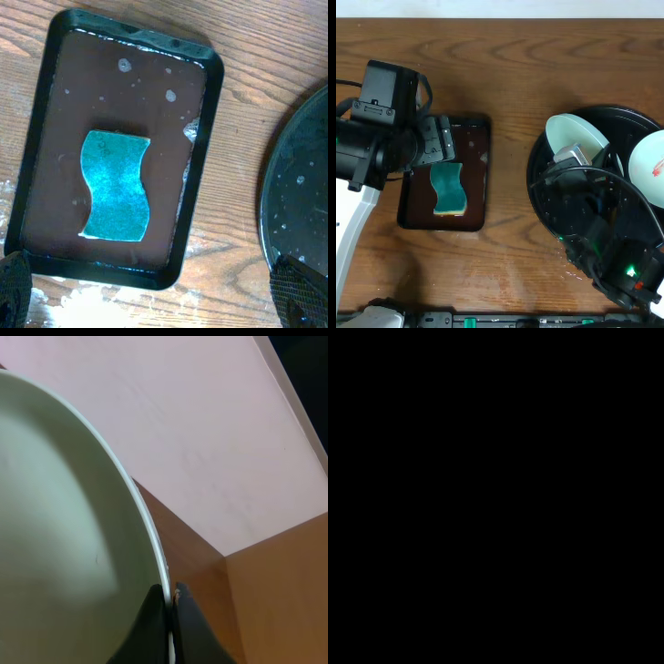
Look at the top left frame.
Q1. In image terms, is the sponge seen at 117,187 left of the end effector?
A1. yep

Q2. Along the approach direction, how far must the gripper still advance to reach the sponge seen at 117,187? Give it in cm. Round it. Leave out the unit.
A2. 23

